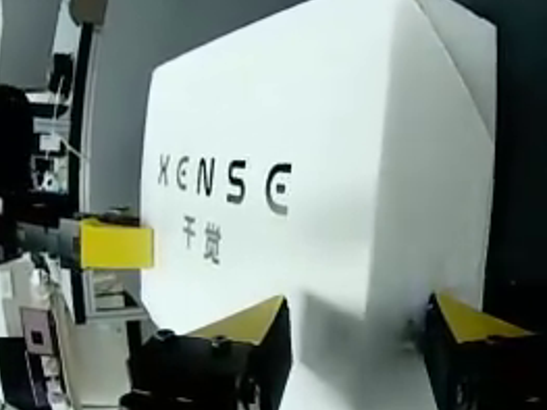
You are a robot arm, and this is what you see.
<question>What is the distance between the spot at pixel x=414, y=111 and the box at x=319, y=188, measured point to point, in centimeters?</question>
<answer>3.3</answer>
<question>How far does the spot at pixel x=107, y=306 sit from the spot at pixel x=296, y=217, in centimeters?</question>
<answer>141.2</answer>
<question>Check if the box at x=319, y=188 is closer to camera than the spot at pixel x=179, y=344. Answer yes or no.</question>
<answer>no</answer>
<question>Camera-wise, the spot at pixel x=473, y=406 or the spot at pixel x=36, y=21, which is closer?</question>
<answer>spot at pixel x=473, y=406</answer>
<question>Does the spot at pixel x=414, y=111 appear deeper in the image than the spot at pixel x=107, y=306? Answer yes or no.</question>
<answer>no</answer>
<question>Now determine: the spot at pixel x=250, y=317 or the spot at pixel x=296, y=217, which is farther from the camera?</question>
<answer>spot at pixel x=296, y=217</answer>
<question>dist the spot at pixel x=250, y=317 to the spot at pixel x=473, y=406, in centimeters?</question>
<answer>5.6</answer>
